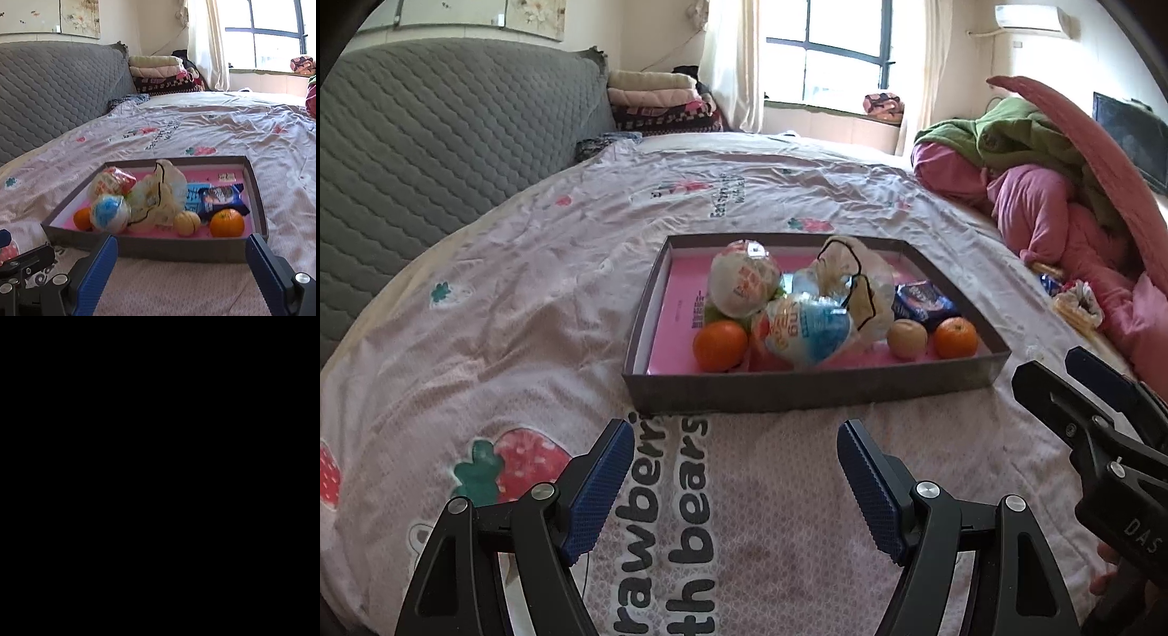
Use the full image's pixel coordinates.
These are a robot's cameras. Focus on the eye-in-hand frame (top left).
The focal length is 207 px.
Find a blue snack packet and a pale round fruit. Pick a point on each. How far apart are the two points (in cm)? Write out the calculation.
Blue snack packet: pixel (220, 197), depth ~ 27.5 cm
Pale round fruit: pixel (187, 222), depth ~ 23.6 cm
Difference across the image ~ 5.4 cm
Depth difference = 27.5 - 23.6 = 3.9 cm
Distance = sqrt(difference across the image**2 + depth difference**2) = sqrt(5.4**2 + 3.9**2) = 6.7 cm
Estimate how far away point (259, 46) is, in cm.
271.6
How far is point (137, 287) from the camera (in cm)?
18.8
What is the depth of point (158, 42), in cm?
236.4
